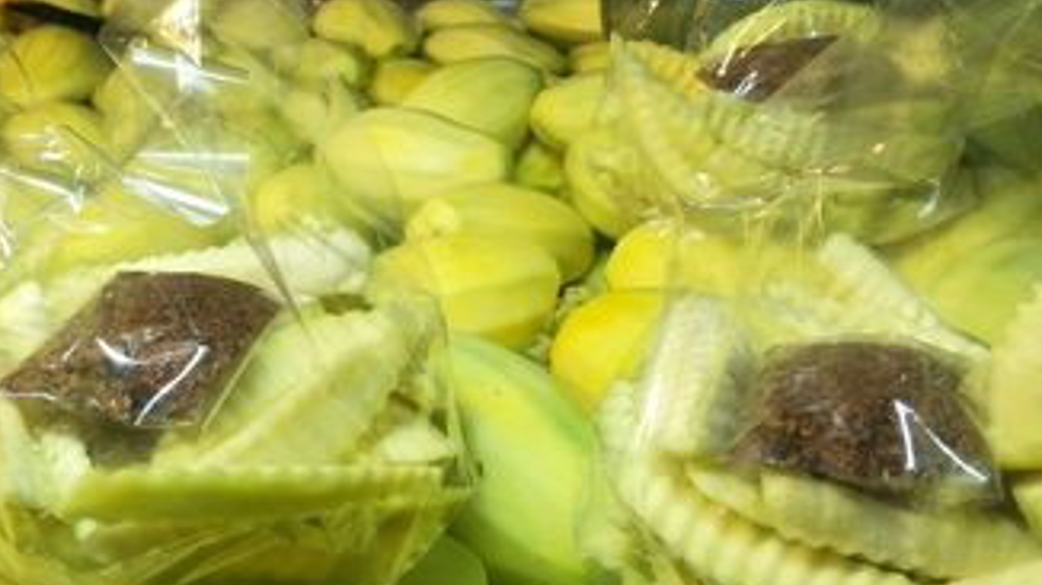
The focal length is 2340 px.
**Question:** I'd like to know the distance between the unripe mango located at column 522, row 471 and the plastic wrap located at column 180, row 343.
**Answer:** Around 146 millimetres.

**Question:** i need the depth for the crinkle-cut fruit slice located at column 244, row 490
**Answer:** Around 618 millimetres.

**Question:** distance the crinkle-cut fruit slice located at column 244, row 490 and the dark dipping sauce packet located at column 142, row 359
**Answer:** Around 48 millimetres.

**Question:** Say which is more distant from the camera: the plastic wrap located at column 180, row 343 or the unripe mango located at column 522, row 471.
**Answer:** The unripe mango.

**Question:** What's the depth to the dark dipping sauce packet located at column 142, row 359?
**Answer:** Around 636 millimetres.

**Question:** Tell me how far it is between pixel column 509, row 87 and pixel column 797, row 148.
**Answer:** Around 277 millimetres.

**Question:** Taking 310 millimetres as the threshold, is pixel column 823, row 407 beyond it from the camera? Yes or no?
**Answer:** Yes.

